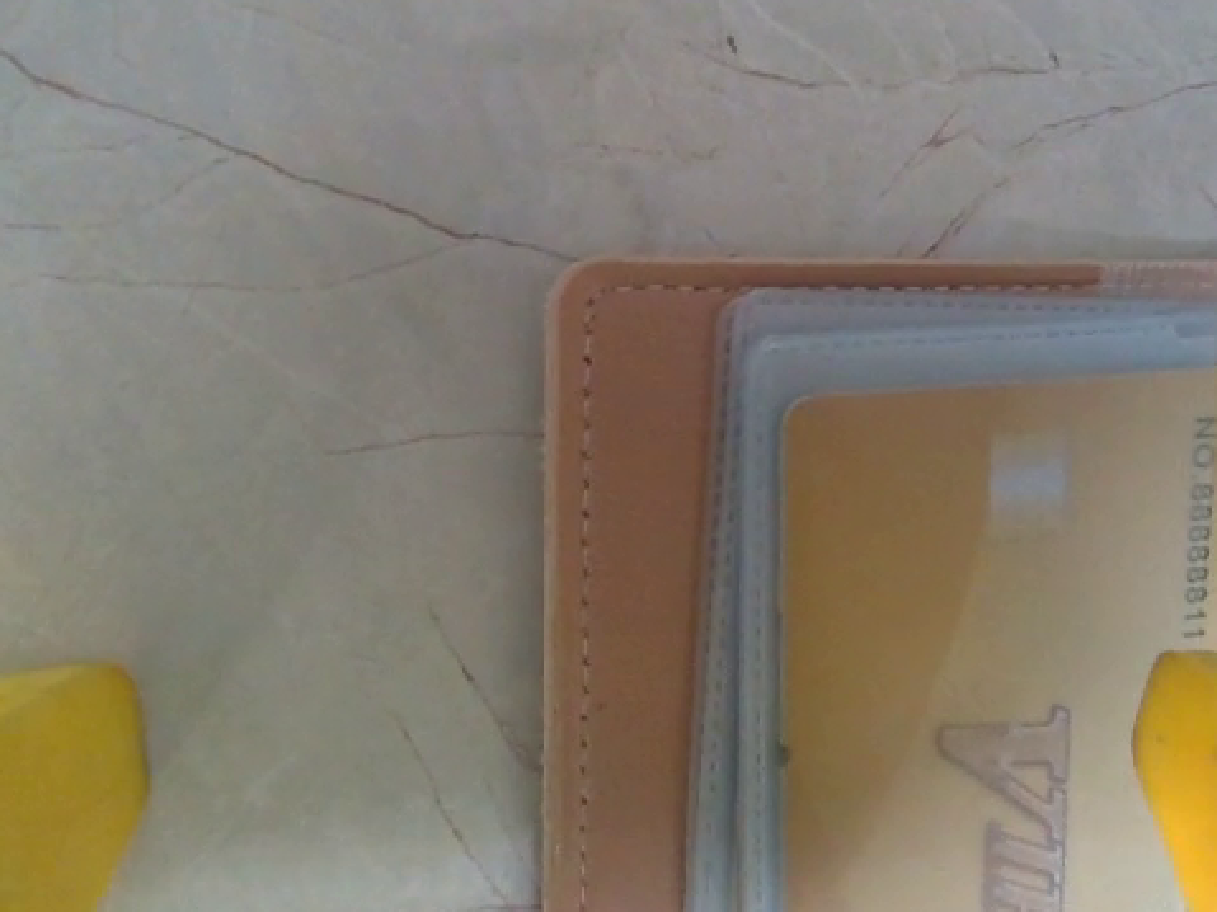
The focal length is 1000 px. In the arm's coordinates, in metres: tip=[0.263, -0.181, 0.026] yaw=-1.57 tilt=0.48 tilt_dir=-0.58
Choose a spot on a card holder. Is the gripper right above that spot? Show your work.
Card holder: pixel (633, 583)
Going straight down, the gripper lands at: (618, 678)
Gap right in the image ~ 0.002 m
Gap up in the image ~ 0.010 m
Image right, in the arm's axes = (cos(yaw), sin(yaw)) = (cos(-1.57), sin(-1.57)) = (0.001, -1.000)
Image up, in the arm's axes = (-sin(yaw), cos(yaw)) = (1.000, 0.001)
Move = gap right * image right + gap up * image up = 0.002 * (0.001, -1.000) + 0.010 * (1.000, 0.001) = (0.010, -0.002) m
Goal = tip + move = (0.263, -0.181) + (0.010, -0.002) = (0.273, -0.183) m
Length of the move = sqrt(0.010**2 + (-0.002)**2) = 0.010 m
Lined up (within 0.02 m)? 0.010 < 0.02, so yes
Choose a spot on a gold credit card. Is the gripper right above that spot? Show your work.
Gold credit card: pixel (1002, 659)
Going straight down, the gripper lands at: (618, 678)
Gap right in the image ~ 0.037 m
Gap up in the image ~ 0.001 m
Image right, in the arm's axes = (cos(yaw), sin(yaw)) = (cos(-1.57), sin(-1.57)) = (0.001, -1.000)
Image up, in the arm's axes = (-sin(yaw), cos(yaw)) = (1.000, 0.001)
Move = gap right * image right + gap up * image up = 0.037 * (0.001, -1.000) + 0.001 * (1.000, 0.001) = (0.001, -0.037) m
Goal = tip + move = (0.263, -0.181) + (0.001, -0.037) = (0.264, -0.218) m
Length of the move = sqrt(0.001**2 + (-0.037)**2) = 0.037 m
Lined up (within 0.02 m)? 0.037 >= 0.02, so no
